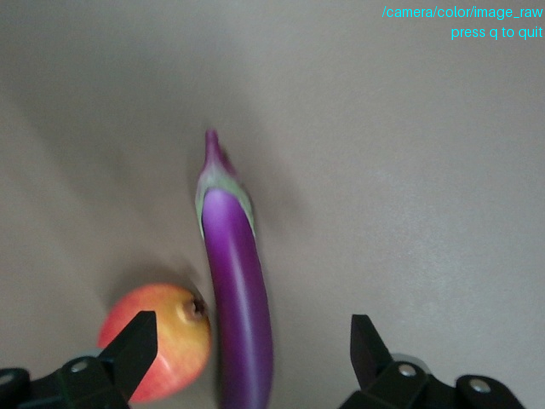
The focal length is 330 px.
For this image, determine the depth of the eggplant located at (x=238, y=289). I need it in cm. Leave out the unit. 21.8
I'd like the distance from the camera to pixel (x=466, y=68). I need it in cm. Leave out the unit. 22.3
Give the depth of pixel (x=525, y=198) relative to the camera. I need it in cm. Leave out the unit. 23.6
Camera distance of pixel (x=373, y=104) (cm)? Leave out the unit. 23.0
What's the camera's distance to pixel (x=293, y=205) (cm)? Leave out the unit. 24.7
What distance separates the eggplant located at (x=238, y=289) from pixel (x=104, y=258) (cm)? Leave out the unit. 12.4
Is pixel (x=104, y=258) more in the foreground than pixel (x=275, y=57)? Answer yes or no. no
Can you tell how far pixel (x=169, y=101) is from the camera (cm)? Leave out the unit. 23.9
